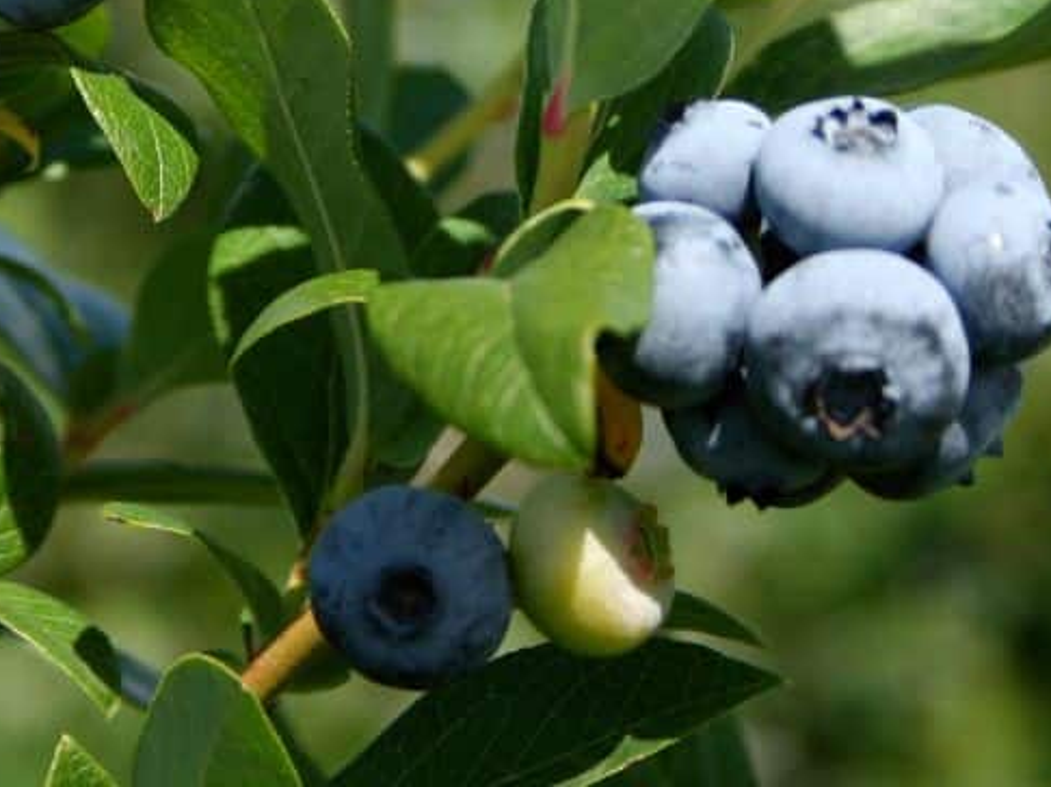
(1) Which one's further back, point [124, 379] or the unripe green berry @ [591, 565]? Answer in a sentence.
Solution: Seen from the camera, of point [124, 379] and the unripe green berry @ [591, 565] the further one is point [124, 379].
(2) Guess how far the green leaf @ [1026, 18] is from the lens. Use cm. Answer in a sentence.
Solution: The distance between the camera and the green leaf @ [1026, 18] comes out to 28.9 cm.
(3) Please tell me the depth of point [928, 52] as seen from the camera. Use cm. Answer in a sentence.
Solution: Looking through the camera, point [928, 52] is about 29.2 cm away.
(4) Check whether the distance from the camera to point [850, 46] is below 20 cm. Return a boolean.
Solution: False
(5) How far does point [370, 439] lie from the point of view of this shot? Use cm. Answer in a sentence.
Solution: The image puts point [370, 439] at a depth of 27.8 cm.
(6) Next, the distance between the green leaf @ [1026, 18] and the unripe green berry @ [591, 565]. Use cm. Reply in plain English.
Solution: Straight-line distance, the green leaf @ [1026, 18] to the unripe green berry @ [591, 565]: 6.0 cm.
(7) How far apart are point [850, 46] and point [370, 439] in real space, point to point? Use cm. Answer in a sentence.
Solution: Point [850, 46] and point [370, 439] sit about 4.9 cm from each other.
